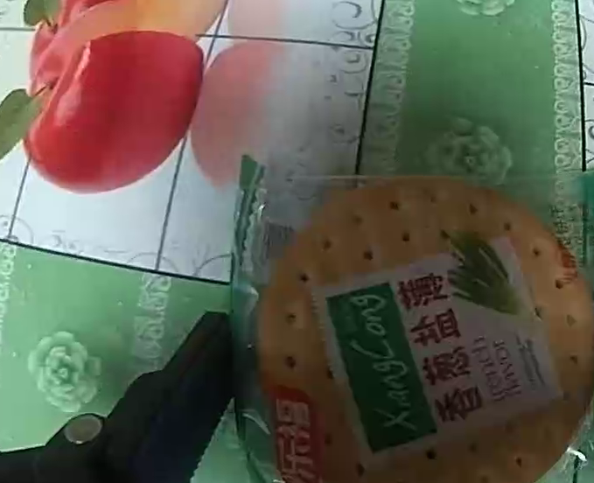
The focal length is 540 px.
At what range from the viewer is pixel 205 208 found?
0.439 ft

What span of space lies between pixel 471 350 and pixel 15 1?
180mm

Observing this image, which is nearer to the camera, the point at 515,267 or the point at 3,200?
the point at 515,267

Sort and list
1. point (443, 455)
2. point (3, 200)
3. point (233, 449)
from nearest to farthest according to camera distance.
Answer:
point (443, 455), point (233, 449), point (3, 200)

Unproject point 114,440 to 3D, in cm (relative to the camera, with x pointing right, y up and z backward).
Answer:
(-3.1, -3.2, -8.0)

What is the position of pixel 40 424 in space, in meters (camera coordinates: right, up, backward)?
(-0.070, -0.049, -0.126)

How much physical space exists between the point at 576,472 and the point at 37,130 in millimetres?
171

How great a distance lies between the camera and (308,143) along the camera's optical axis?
135 mm

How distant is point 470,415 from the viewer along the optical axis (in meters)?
0.101

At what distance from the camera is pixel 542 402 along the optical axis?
0.101 meters

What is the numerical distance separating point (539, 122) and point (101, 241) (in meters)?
0.120

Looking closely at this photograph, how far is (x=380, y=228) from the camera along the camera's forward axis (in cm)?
11.2

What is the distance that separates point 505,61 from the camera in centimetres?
13.4

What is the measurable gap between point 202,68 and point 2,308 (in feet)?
0.288

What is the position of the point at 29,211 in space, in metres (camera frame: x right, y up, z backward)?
(-0.077, 0.006, -0.139)

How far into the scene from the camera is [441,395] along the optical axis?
0.337 ft

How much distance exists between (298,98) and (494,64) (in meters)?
0.055

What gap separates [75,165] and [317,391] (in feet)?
0.293

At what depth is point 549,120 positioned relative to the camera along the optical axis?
13.0cm

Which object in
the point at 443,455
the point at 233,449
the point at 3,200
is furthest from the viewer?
the point at 3,200

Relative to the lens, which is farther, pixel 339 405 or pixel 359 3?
pixel 359 3

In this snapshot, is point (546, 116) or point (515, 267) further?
point (546, 116)

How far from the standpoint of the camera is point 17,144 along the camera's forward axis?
0.474 feet
